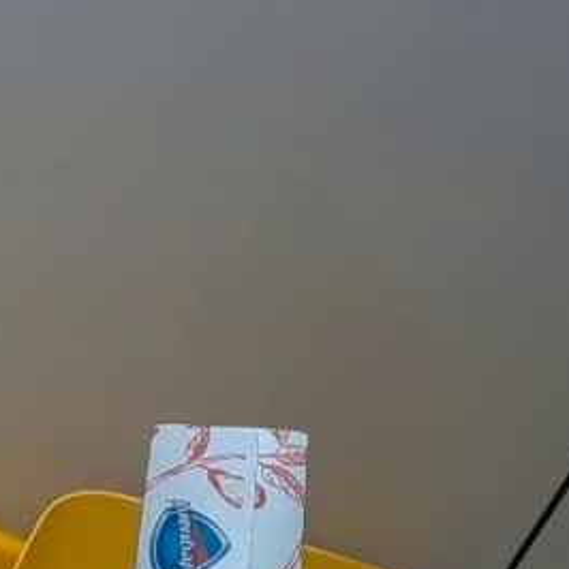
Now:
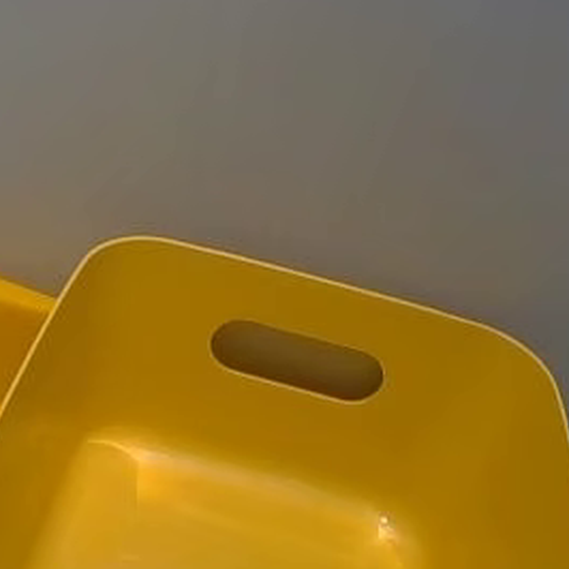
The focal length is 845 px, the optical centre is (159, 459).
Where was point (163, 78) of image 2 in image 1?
[112, 372]
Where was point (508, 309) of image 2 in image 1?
[398, 555]
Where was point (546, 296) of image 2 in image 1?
[428, 546]
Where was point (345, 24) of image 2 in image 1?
[257, 344]
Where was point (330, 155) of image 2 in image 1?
hidden
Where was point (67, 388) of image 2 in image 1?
out of view
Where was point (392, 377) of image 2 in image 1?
out of view
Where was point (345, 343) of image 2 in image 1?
out of view
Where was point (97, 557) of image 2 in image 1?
out of view
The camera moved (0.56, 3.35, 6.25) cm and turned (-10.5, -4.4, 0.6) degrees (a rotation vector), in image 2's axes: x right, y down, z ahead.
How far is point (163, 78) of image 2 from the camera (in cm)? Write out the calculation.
In image 1: (112, 372)
Lens distortion: small
With the camera's turn undone = (112, 372) rotated by (10.5, 4.4, -0.6) degrees = (175, 211)
Parallax in y = 211 - 78 = 133 px
Pixels from centre = 211 - 459 = -248 px
Depth = (focal length * move down - pixels from centre * move ahead) / parallax = (845 * 3.35 - (-248) * 6.25) / 133 = (2830.75 - (-1550)) / 133 = 4380.75 / 133 = 32.9 cm
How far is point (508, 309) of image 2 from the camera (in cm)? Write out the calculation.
In image 1: (398, 555)
Lens distortion: small
With the camera's turn undone = (398, 555) rotated by (10.5, 4.4, -0.6) degrees = (469, 397)
Parallax in y = 397 - 309 = 88 px
Pixels from centre = 397 - 459 = -62 px
Depth = (focal length * move down - pixels from centre * move ahead) / parallax = (845 * 3.35 - (-62) * 6.25) / 88 = (2830.75 - (-387.5)) / 88 = 3218.25 / 88 = 36.6 cm
